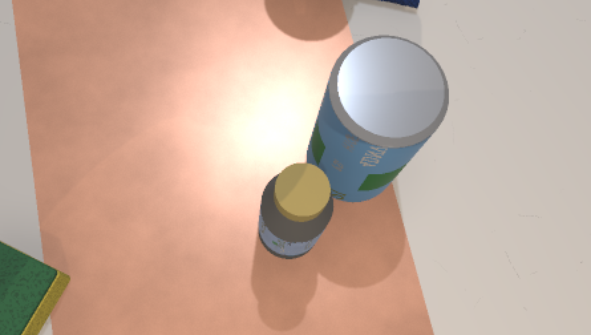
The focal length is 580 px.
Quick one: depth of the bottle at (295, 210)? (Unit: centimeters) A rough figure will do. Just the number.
30
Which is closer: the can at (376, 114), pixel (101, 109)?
can at (376, 114)
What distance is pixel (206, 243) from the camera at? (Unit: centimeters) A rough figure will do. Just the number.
40
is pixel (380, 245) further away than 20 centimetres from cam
yes
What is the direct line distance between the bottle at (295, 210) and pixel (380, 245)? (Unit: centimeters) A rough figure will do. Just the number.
12
